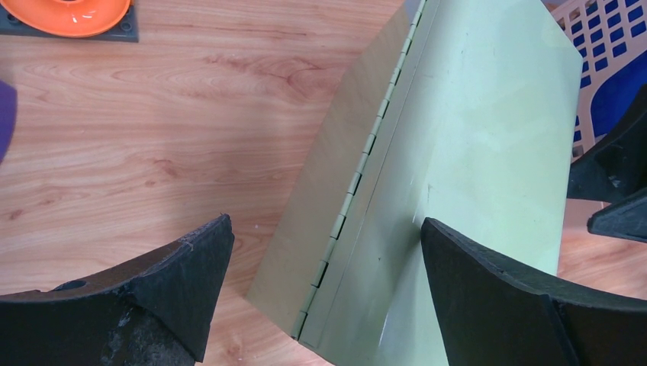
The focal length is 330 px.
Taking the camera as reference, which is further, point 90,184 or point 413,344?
point 90,184

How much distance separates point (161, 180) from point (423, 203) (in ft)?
0.804

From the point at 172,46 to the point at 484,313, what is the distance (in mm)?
355

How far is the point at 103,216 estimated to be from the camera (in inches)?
10.86

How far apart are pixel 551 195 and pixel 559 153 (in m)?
0.033

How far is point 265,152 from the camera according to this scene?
1.117 feet

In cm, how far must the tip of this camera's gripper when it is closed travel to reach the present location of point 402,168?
4.4

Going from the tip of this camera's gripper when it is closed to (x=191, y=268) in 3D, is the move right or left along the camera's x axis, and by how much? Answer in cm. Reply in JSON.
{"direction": "left", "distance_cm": 4.2}

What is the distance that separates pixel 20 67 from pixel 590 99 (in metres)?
0.614

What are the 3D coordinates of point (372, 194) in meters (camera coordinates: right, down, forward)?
(0.020, 0.004, 0.153)

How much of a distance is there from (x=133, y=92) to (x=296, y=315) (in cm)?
27.1

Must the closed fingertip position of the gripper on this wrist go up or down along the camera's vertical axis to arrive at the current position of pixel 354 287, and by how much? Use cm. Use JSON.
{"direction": "down", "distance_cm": 2.5}

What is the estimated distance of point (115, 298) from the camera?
0.067 meters

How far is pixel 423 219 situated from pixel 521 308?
7.8 cm

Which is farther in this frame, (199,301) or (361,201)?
(361,201)

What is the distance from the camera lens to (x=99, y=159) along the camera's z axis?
0.283 meters

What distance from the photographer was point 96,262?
0.879 feet

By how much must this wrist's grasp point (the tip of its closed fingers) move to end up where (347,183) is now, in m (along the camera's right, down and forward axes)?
(0.011, -0.019, 0.018)

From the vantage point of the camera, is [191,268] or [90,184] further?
[90,184]

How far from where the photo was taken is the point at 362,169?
16.2 cm

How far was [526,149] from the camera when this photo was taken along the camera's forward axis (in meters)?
0.203

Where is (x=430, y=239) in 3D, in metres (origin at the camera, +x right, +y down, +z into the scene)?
(0.042, 0.022, 0.136)

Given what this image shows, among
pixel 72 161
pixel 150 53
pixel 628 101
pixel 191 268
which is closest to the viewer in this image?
pixel 191 268

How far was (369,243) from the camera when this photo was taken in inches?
5.64

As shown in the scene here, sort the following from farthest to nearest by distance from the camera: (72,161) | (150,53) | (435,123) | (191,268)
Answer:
(150,53) > (72,161) > (435,123) > (191,268)

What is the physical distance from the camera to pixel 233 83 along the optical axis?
0.342 meters

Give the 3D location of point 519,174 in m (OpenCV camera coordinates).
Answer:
(0.113, -0.007, 0.195)
